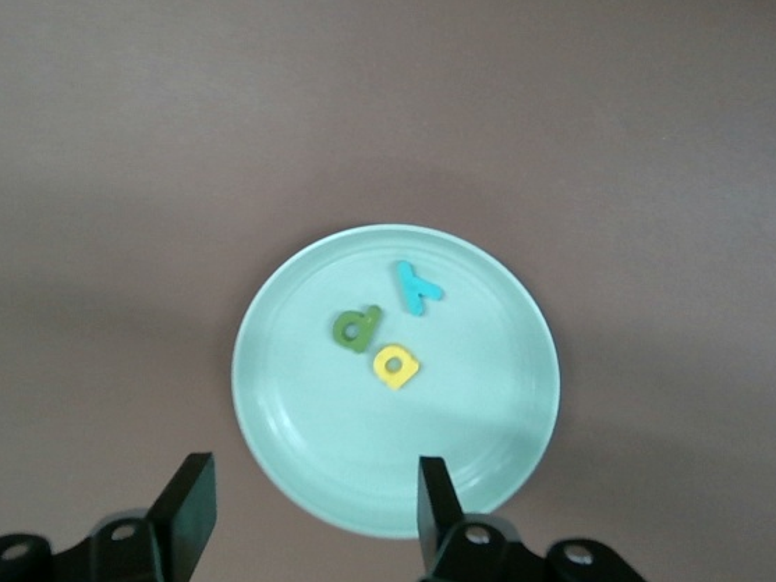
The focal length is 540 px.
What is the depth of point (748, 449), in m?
0.332
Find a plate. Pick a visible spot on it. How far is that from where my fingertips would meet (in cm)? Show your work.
Where the fingertips would meet: pixel (319, 482), depth ≈ 16.4 cm
Plate: pixel (337, 423), depth ≈ 36.2 cm
Forward = object depth − fingertip depth = 36.2 − 16.4 = 19.8 cm
Right of the fingertips ≈ 0.0 cm
Down from the fingertips ≈ 3.3 cm
Total distance = √(forward² + right² + down²) = √(19.8² + 0.0² + 3.3²) = 20.1 cm
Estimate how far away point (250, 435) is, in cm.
35.3
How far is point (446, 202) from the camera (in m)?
0.333
